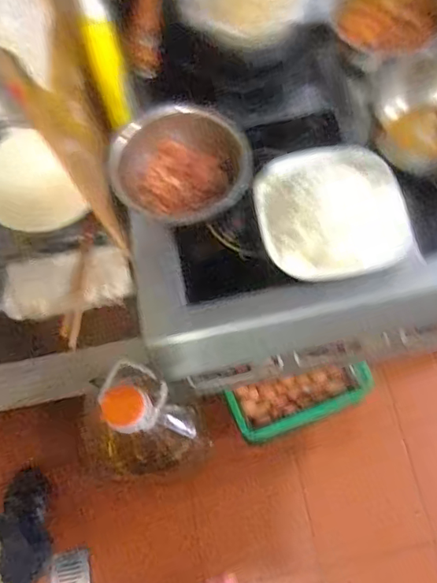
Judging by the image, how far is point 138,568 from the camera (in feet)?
4.963

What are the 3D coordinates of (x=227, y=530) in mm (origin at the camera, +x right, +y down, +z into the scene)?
(28, 688, 1505)

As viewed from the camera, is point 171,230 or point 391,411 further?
point 391,411

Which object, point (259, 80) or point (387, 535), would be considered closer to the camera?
point (259, 80)

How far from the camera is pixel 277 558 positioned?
1439mm

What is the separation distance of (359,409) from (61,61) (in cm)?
122.5

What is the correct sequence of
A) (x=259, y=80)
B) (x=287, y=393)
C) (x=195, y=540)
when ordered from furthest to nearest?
(x=195, y=540), (x=287, y=393), (x=259, y=80)

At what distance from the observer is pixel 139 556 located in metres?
1.523

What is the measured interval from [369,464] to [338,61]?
1.102 meters

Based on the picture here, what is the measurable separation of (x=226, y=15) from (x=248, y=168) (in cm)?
21.6

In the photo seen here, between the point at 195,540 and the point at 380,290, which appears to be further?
the point at 195,540

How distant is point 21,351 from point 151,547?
774 millimetres

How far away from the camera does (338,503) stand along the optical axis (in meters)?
1.467

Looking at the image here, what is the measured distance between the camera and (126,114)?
34.63 inches

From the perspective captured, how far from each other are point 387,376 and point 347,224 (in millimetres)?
921

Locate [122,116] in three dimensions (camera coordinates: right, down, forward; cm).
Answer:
(-15.4, -28.1, 86.8)

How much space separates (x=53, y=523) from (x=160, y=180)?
1.152m

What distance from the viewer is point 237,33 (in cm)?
79.2

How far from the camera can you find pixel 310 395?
1.366m

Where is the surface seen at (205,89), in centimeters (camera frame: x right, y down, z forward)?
(-1.9, -33.0, 87.3)

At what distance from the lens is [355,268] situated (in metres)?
0.778

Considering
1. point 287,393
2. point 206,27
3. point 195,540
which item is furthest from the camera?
point 195,540

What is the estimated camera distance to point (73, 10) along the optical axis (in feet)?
2.302
